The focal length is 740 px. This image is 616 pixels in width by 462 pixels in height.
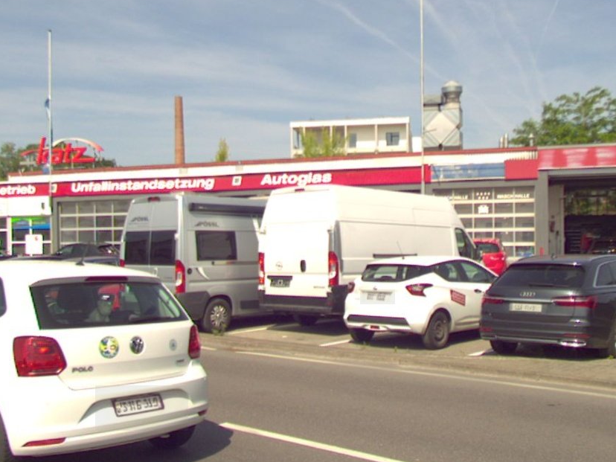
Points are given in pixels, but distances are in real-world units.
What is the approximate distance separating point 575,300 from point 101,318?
7326 mm

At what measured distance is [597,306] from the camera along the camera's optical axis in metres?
9.80

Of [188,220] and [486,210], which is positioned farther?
[486,210]

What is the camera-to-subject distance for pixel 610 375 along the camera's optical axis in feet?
29.4

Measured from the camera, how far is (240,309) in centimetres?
494

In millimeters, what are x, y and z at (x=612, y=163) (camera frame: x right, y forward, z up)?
(11761, 28915, 2525)

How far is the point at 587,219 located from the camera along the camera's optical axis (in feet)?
143

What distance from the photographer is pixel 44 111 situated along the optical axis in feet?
127

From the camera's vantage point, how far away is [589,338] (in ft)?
31.8

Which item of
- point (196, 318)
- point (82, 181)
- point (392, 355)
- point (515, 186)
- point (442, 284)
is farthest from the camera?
point (82, 181)

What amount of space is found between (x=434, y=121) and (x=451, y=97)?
174cm

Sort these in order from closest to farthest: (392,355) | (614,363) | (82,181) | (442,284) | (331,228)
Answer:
(614,363) < (392,355) < (442,284) < (331,228) < (82,181)

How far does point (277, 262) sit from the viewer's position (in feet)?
47.3

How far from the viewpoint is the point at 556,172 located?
2973 cm

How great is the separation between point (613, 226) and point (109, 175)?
29345 millimetres

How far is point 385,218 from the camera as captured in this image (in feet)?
48.5

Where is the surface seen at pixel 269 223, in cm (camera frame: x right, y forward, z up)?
(-76, 1465, 14)

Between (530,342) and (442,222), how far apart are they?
21.7ft

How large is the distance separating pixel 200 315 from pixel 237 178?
29678 mm

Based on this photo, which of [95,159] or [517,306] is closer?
[517,306]

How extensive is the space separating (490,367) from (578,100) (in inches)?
1709

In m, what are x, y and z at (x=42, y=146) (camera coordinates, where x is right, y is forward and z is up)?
(-16.11, 44.70, 4.99)

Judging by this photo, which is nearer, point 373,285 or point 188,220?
point 373,285
